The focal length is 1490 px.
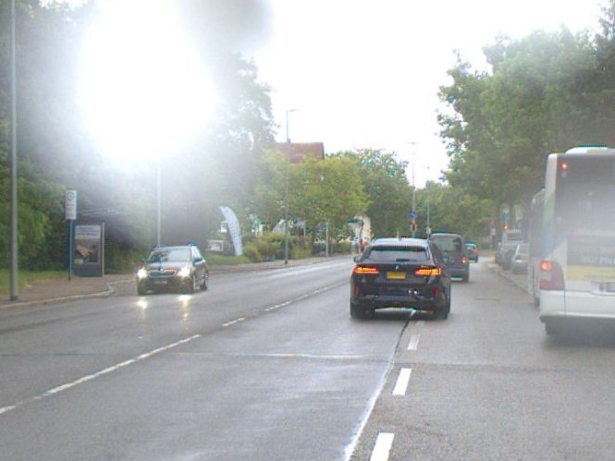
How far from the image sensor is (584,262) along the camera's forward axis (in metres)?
21.7

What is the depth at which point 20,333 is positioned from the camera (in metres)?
24.5

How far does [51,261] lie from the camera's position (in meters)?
69.4

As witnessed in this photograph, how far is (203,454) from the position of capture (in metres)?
10.6

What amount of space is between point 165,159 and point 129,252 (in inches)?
273

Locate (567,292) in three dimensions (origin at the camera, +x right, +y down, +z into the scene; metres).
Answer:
(3.83, 0.88, 21.79)

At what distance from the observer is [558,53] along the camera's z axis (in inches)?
2009

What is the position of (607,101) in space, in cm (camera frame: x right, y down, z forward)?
(946, -390, 4660)

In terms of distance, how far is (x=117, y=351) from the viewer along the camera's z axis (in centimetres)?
1970

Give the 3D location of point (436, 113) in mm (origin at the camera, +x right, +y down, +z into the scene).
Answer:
(5658, -4909, 65351)

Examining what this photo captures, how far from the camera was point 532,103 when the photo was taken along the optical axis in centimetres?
5137

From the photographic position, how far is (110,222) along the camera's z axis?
73.1m

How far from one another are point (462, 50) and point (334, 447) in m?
54.2

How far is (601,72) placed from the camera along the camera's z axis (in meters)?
47.0
